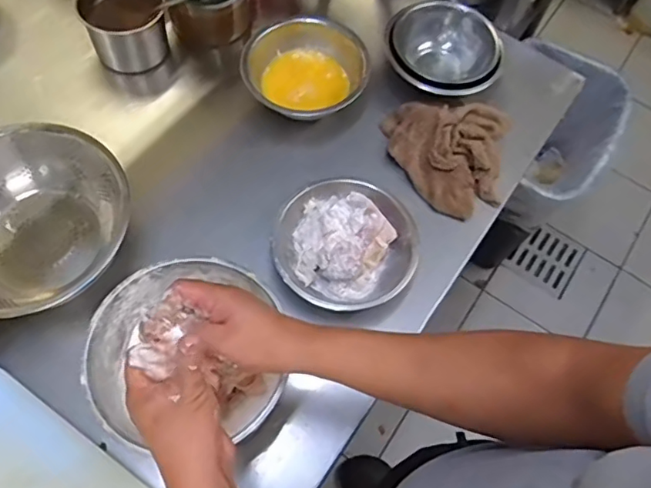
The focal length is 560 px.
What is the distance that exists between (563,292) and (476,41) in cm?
108.8

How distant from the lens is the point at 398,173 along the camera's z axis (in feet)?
2.59

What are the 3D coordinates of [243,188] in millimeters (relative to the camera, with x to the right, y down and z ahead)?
(-113, -76, 770)

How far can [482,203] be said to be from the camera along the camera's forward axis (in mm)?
777

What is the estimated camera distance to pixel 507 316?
166.6 centimetres

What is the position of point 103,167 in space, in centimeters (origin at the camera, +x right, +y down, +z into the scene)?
(-26.2, -9.1, 66.6)

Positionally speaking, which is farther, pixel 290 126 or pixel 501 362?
pixel 290 126

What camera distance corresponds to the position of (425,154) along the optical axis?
768 millimetres

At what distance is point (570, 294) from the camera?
1.72 meters

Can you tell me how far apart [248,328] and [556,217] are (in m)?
1.54

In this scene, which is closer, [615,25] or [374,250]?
[374,250]

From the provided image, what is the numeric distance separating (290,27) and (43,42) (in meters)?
0.39

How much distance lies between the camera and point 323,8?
36.39 inches

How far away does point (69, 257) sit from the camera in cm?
68.7

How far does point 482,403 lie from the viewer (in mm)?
448

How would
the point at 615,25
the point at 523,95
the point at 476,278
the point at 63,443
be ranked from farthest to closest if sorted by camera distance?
the point at 615,25, the point at 476,278, the point at 523,95, the point at 63,443

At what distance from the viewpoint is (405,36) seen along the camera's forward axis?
0.83 meters

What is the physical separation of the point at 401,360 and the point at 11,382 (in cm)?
44.0

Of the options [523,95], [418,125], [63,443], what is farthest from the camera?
[523,95]

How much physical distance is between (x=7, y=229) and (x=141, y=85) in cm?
32.2

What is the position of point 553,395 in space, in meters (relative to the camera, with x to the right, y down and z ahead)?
(0.173, 0.115, 0.427)

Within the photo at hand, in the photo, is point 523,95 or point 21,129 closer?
point 21,129

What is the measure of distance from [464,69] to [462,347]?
0.55m
